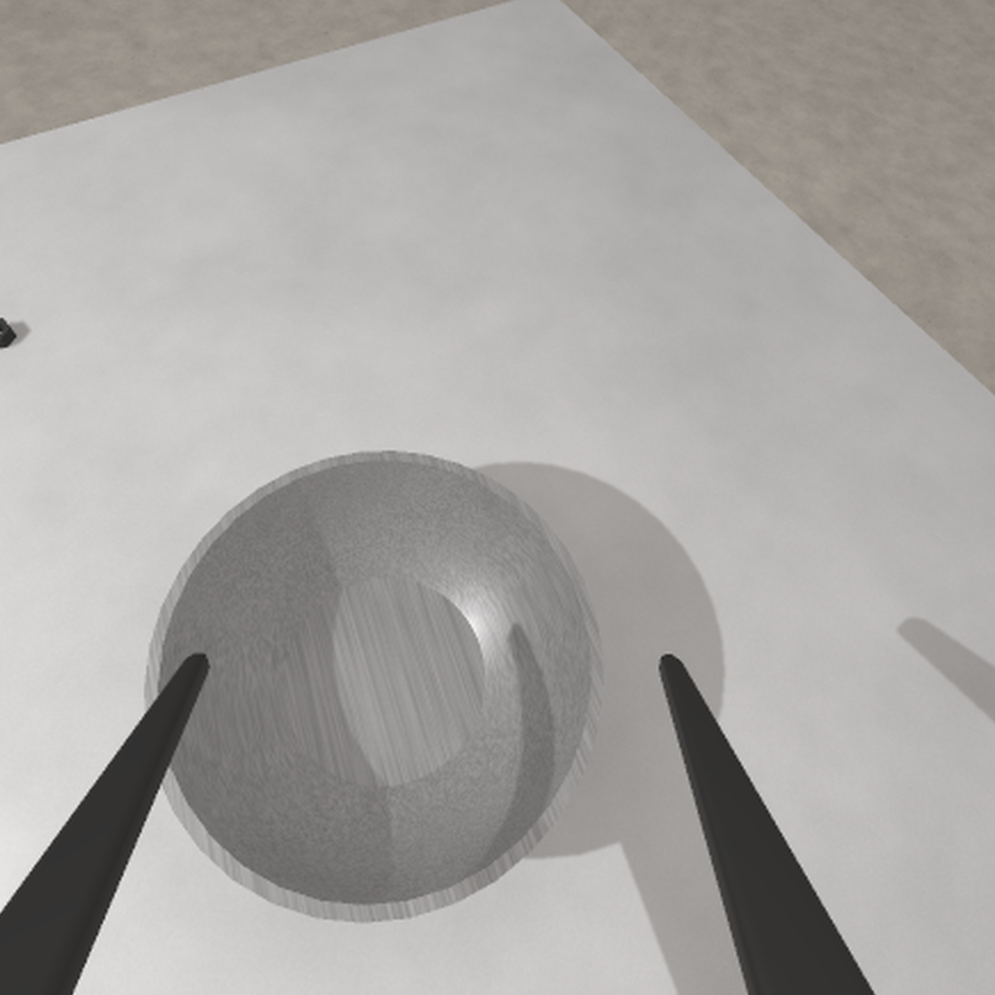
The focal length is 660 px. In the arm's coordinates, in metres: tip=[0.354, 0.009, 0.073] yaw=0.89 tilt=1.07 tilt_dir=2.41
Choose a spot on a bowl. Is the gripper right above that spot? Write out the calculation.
Bowl: pixel (378, 685)
Where the gripper would land, going straight down: (426, 711)
Error right in the picture ≈ -0.014 m
Error up in the picture ≈ 0.006 m
Picture right, in the arm's axes = (cos(yaw), sin(yaw)) = (cos(0.89), sin(0.89)) = (0.629, 0.777)
Picture up, in the arm's axes = (-sin(yaw), cos(yaw)) = (-0.777, 0.629)
Move = error right * picture right + error up * picture up = -0.014 * (0.629, 0.777) + 0.006 * (-0.777, 0.629) = (-0.013, -0.007) m
Goal = tip + move = (0.354, 0.009) + (-0.013, -0.007) = (0.341, 0.002) m
Length of the move = sqrt((-0.013)^2 + (-0.007)^2) = 0.015 m
Lined up (within 0.02 m)? 0.015 < 0.02, so yes
